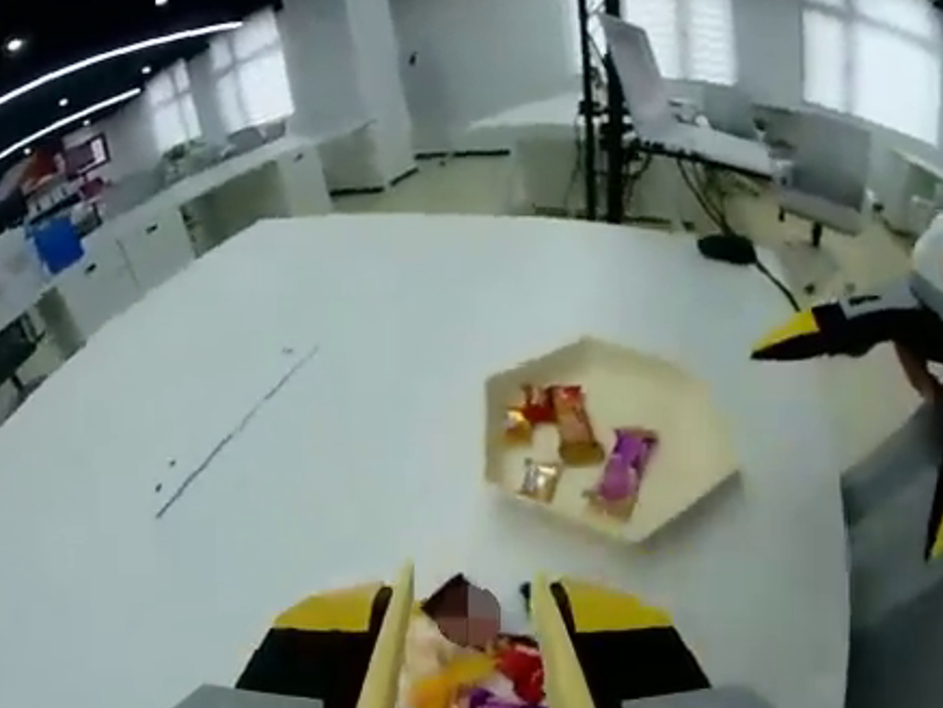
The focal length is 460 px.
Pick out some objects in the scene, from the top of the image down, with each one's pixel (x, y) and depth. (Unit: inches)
1. black computer mouse: [721, 247]; 23.4 in
2. red wrapped candy: [536, 406]; 15.0 in
3. gold wrapped candy: [516, 426]; 14.8 in
4. beige hexagonal tray: [695, 454]; 13.2 in
5. gold wrapped candy: [540, 484]; 13.0 in
6. purple candy wrapper: [616, 493]; 12.1 in
7. red wrapped candy: [518, 661]; 9.1 in

